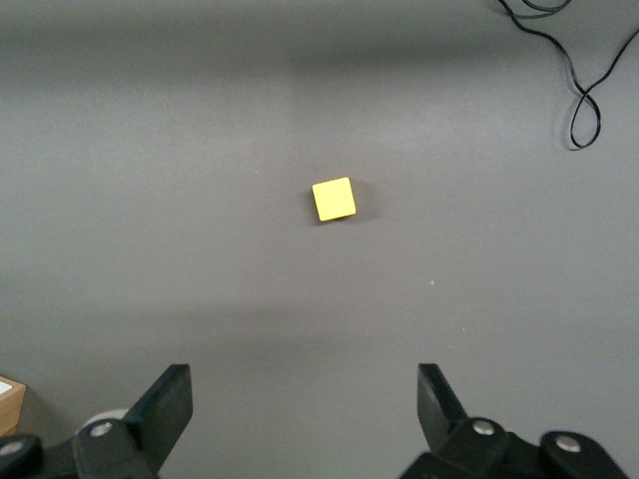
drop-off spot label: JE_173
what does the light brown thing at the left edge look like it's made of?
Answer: it looks like it's made of wood.
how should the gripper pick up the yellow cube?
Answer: gently, by two opposite sides
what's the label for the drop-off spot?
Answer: the drop-off spot is labelled JE_173.
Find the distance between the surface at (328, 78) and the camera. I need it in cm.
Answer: It's 54.6 cm away.
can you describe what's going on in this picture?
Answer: a small yellow cube sits on a plain grey surface, with a loose black cable in the top right. two black gripper fingers come in from the bottom edge, and part of a light brown, wooden-looking object shows at the lower left.
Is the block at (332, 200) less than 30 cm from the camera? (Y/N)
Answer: N
